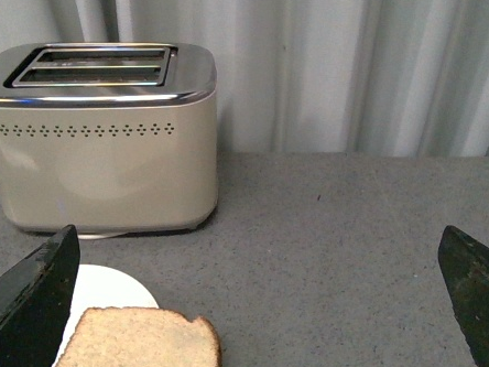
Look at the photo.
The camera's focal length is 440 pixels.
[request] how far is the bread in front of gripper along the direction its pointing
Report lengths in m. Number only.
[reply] 0.144
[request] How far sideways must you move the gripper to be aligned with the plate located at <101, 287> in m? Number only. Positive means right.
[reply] -0.120
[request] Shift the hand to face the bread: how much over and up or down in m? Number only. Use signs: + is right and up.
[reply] (-0.082, -0.260)
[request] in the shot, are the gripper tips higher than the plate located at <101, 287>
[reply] yes
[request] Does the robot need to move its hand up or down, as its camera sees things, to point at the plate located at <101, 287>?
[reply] down
